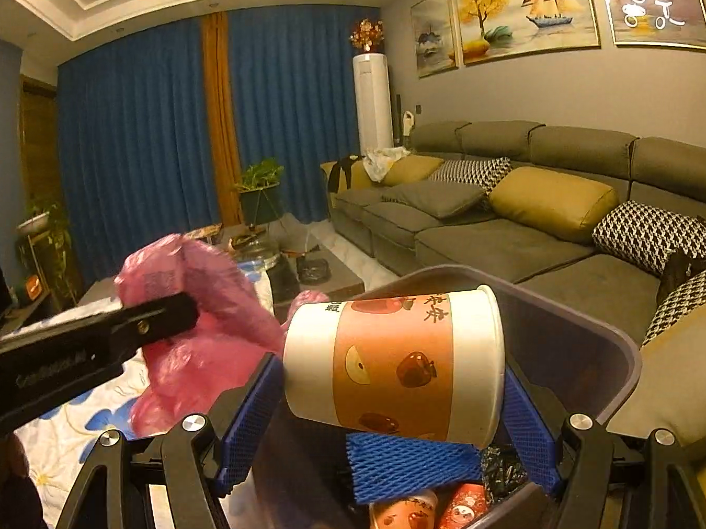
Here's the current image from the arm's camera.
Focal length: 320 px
Judging from the image, how far is the bin near x=569, y=353 from the paper cup near x=414, y=364? [m] Tell me briefly.
=> Around 0.163 metres, point to point.
Looking at the picture, what's the actual width of the paper cup near x=414, y=364? [m] Tell me briefly.
=> Something like 0.052 metres.
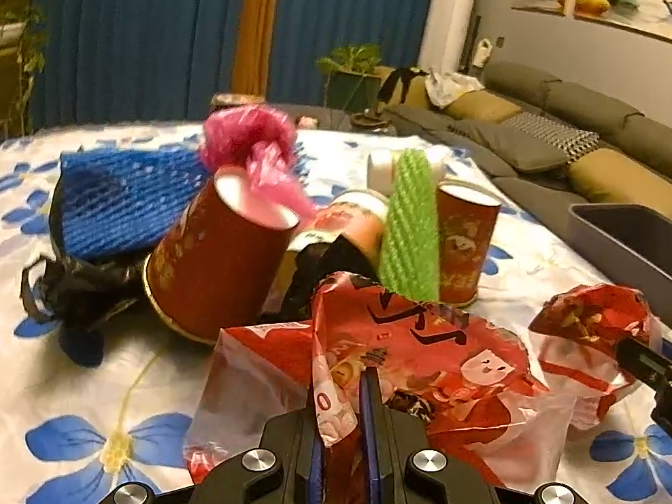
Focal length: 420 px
Looking at the picture, what's the actual width of the small red paper cup near x=207, y=278? [m] Tell me briefly.
=> Something like 0.063 metres.
